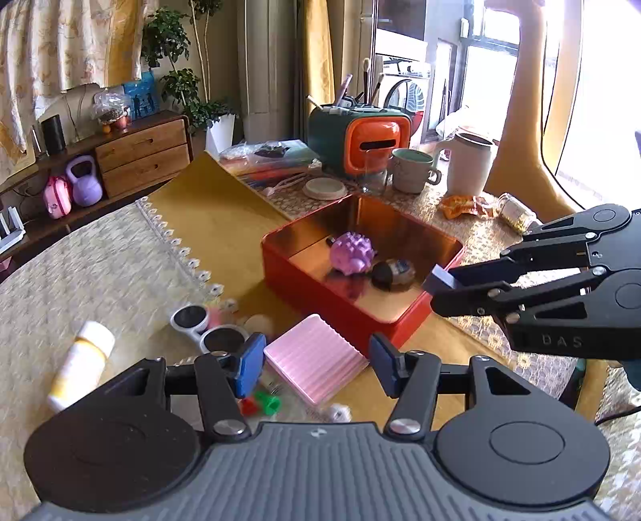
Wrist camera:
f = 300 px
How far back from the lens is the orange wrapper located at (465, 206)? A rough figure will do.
51 cm, roughly.

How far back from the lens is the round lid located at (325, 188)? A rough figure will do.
56 cm, roughly.

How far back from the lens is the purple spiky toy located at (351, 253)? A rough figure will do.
34 cm, roughly.

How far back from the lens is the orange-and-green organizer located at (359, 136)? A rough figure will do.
54 cm, roughly.

